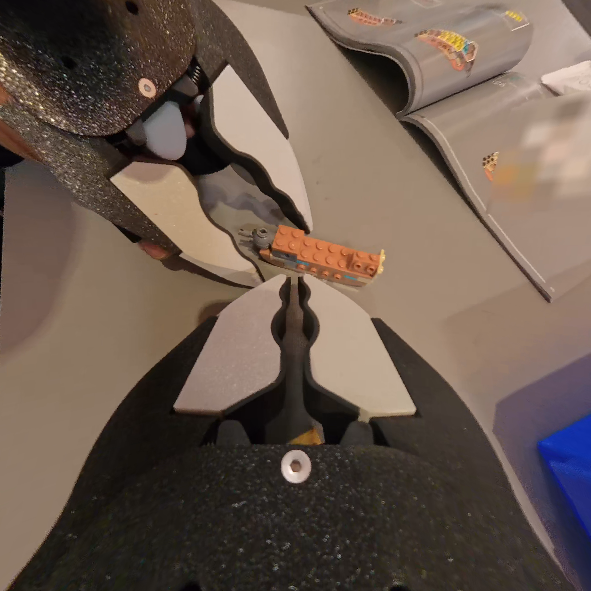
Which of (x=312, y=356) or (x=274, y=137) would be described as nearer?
(x=312, y=356)

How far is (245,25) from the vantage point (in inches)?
9.44

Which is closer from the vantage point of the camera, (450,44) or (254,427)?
(254,427)

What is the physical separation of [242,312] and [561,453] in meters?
0.192

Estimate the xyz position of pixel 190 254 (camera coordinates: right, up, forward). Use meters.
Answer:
(-0.054, 0.021, 0.127)

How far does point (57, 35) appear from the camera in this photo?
8.2 cm

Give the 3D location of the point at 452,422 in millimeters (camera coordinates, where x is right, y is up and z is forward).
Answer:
(39, -32, 62)

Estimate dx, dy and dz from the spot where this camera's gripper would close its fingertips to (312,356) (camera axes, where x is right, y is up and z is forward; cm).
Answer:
(0.6, -2.9, -6.5)

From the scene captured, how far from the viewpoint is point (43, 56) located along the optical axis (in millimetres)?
82

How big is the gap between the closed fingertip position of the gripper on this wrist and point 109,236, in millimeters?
138

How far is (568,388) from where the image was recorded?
0.546 feet

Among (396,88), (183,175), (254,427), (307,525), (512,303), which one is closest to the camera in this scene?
(307,525)

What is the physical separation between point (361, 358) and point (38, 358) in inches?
7.56

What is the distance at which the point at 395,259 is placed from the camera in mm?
184

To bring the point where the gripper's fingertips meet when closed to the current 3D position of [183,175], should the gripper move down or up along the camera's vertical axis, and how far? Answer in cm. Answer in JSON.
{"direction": "up", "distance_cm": 4.6}

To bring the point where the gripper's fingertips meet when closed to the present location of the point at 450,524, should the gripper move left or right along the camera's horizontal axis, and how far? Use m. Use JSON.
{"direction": "right", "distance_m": 0.027}

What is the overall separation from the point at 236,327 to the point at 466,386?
160 mm

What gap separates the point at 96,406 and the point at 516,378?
266 mm

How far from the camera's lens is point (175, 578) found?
37mm

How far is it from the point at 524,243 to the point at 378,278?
0.122m

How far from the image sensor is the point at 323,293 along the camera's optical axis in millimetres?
109

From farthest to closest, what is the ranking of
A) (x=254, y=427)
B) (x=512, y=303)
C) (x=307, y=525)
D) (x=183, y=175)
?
(x=512, y=303) > (x=183, y=175) > (x=254, y=427) > (x=307, y=525)

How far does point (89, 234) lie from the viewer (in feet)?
0.571

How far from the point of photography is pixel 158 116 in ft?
0.389

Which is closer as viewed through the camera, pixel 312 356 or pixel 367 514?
pixel 367 514

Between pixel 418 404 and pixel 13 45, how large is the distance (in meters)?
0.163

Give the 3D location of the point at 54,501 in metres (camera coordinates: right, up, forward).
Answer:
(-0.128, -0.110, 0.132)
